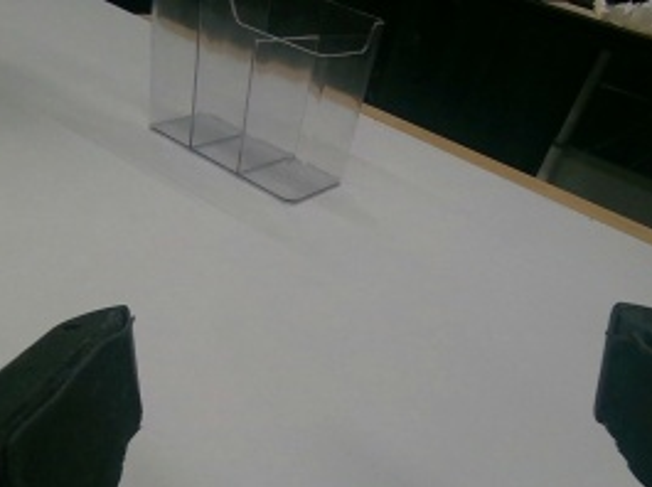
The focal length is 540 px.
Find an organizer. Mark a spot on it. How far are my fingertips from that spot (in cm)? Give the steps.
Where the fingertips would meet: pixel (363, 326), depth ≈ 11.2 cm
Organizer: pixel (262, 62), depth ≈ 28.6 cm
Forward = object depth − fingertip depth = 28.6 − 11.2 = 17.4 cm
Right of the fingertips ≈ -4.1 cm
Down from the fingertips ≈ -13.1 cm
Total distance = √(forward² + right² + down²) = √(17.4² + (-4.1)² + (-13.1)²) = 22.2 cm
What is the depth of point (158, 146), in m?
0.34
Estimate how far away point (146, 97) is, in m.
0.40
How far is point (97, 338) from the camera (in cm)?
7.8
